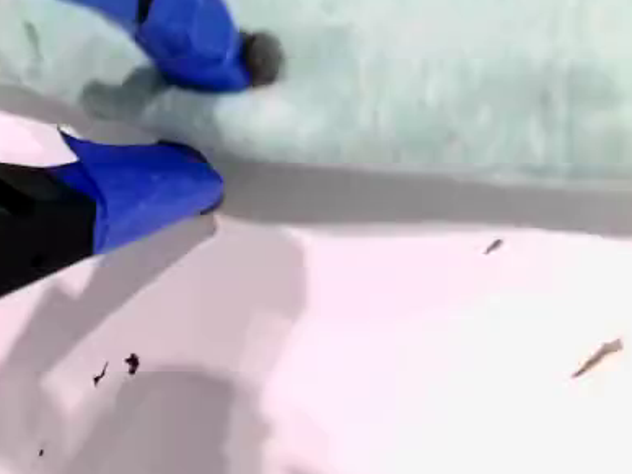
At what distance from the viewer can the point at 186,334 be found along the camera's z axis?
12.3 cm

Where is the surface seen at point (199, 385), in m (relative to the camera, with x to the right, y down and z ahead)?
(-0.020, 0.028, 0.120)

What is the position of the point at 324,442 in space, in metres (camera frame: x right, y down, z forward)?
(0.001, 0.035, 0.111)

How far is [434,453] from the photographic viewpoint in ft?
0.344

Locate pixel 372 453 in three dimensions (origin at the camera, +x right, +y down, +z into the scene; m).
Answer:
(0.008, 0.035, 0.108)

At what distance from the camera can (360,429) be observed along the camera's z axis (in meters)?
0.110

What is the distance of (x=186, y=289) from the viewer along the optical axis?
0.125 metres

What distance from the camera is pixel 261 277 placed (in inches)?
4.75

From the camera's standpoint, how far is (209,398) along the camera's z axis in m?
0.119

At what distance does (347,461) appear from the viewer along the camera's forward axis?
0.109 meters

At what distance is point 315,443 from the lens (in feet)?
0.366

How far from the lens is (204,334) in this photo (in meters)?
0.122
